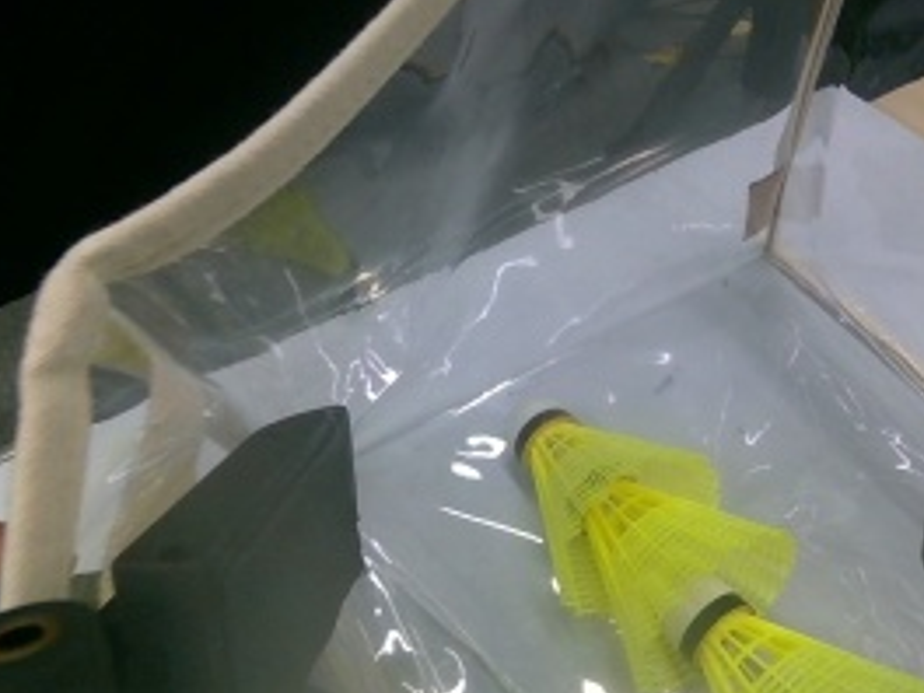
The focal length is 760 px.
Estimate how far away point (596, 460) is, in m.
0.253
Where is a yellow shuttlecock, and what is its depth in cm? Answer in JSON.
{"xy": [670, 544], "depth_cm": 23.5}
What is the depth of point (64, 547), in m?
0.102
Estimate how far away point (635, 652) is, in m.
0.240
